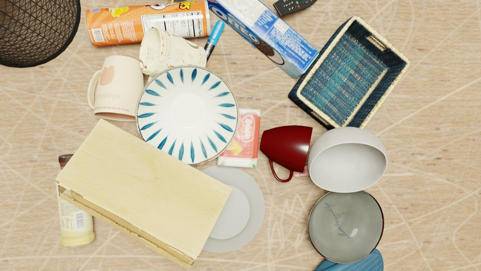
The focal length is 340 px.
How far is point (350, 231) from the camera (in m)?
0.651
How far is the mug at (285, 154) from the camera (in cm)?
65.4
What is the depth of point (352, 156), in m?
0.583
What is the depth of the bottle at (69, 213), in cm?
62.3
